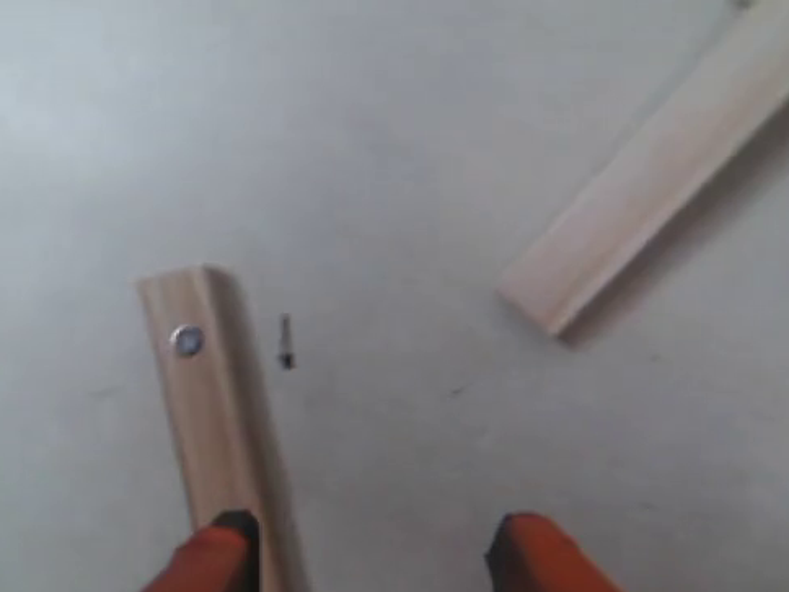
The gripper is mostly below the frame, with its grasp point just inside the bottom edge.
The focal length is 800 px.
1. Verify: TCP axis passes within 47 millimetres of the plain stick.
No
2. would 100 millimetres of forward travel leave the gripper short of the plain stick
No
